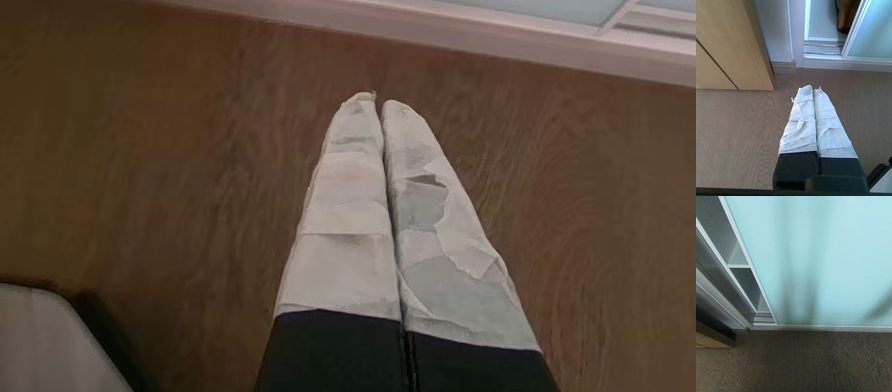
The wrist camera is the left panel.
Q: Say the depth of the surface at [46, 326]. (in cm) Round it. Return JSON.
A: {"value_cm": 47}
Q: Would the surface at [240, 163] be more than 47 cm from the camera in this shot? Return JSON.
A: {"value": true}
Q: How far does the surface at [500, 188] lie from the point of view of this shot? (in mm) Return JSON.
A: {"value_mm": 791}
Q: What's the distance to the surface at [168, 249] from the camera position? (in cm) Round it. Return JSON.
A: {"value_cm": 74}
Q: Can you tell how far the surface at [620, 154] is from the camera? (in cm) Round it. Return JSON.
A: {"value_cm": 81}
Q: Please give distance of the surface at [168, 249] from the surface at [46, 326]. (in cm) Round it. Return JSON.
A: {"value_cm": 27}
